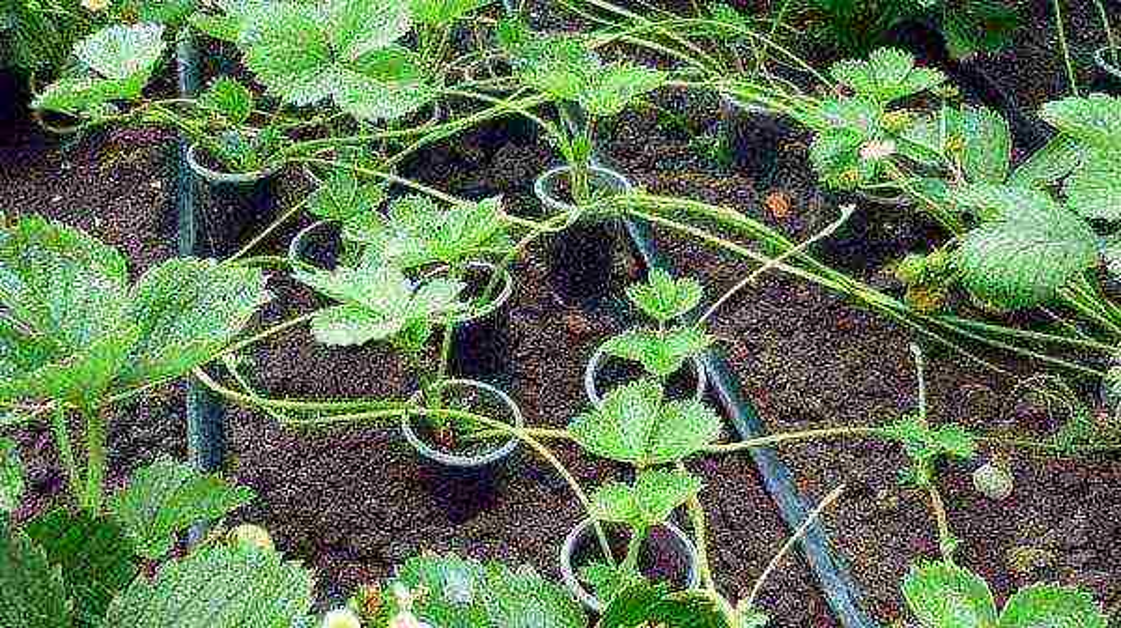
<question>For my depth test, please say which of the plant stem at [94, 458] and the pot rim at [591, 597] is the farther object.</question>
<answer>pot rim</answer>
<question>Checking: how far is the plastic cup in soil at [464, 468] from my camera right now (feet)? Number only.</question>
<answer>4.9</answer>
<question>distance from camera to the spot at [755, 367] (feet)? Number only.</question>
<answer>5.5</answer>
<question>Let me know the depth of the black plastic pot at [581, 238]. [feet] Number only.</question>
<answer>5.7</answer>
